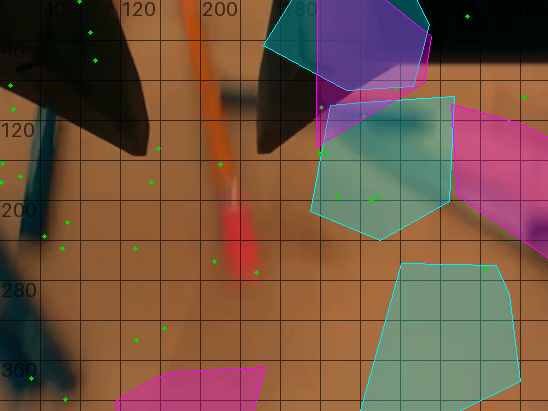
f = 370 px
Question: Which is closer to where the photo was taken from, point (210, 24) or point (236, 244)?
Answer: point (236, 244)

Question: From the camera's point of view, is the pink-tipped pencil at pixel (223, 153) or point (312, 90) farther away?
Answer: the pink-tipped pencil at pixel (223, 153)

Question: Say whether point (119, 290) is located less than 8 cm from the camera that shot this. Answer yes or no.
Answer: no

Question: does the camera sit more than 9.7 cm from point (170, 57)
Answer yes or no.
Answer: yes

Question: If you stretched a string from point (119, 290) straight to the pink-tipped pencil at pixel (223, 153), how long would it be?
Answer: 6.2 cm

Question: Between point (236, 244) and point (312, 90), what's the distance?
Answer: 7.3 cm

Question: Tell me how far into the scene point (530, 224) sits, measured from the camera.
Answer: 14.7 cm

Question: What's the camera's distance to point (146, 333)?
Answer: 11.5 cm

